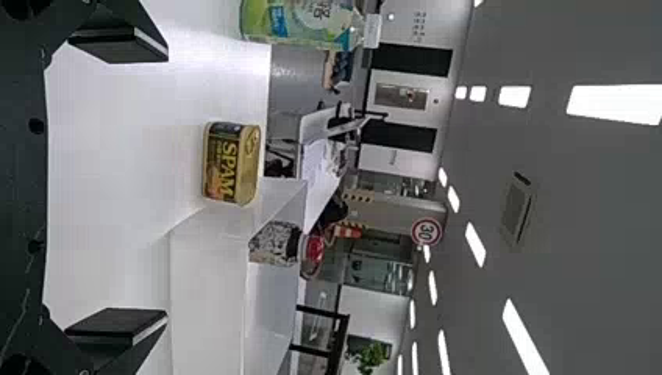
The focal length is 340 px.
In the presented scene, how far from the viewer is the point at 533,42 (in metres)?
4.807

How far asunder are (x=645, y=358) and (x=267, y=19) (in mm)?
2960

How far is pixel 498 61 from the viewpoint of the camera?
630.7cm

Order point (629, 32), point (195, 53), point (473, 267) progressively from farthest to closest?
point (473, 267)
point (629, 32)
point (195, 53)

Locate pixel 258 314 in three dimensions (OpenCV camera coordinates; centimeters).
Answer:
(-14.9, 26.2, 68.7)

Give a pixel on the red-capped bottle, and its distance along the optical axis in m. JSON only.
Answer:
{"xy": [275, 242], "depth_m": 0.441}

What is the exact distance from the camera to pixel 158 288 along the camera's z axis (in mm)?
355

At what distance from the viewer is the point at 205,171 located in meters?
0.411

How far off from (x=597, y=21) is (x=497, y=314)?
11.473 ft

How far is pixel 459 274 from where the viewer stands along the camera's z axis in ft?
20.594

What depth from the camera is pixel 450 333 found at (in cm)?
618.6

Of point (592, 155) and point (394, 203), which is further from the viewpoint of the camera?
point (394, 203)

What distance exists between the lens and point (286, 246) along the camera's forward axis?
44.0 centimetres

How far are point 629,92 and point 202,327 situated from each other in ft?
11.088

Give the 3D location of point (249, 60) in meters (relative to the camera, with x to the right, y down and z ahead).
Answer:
(-0.118, -0.181, 0.484)

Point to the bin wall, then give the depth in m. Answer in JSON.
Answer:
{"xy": [205, 288], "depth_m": 0.364}

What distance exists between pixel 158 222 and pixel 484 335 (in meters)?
5.270

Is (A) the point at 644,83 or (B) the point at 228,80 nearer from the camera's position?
(B) the point at 228,80

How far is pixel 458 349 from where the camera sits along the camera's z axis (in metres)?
5.596
